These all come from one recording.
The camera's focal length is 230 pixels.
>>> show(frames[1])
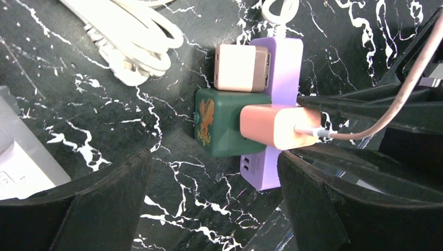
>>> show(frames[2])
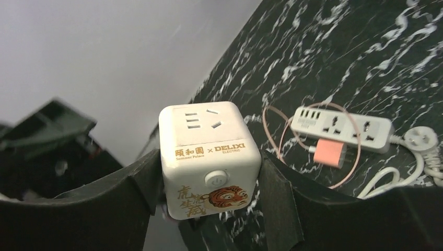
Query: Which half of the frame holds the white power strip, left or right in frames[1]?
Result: left
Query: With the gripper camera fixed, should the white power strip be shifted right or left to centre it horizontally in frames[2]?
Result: left
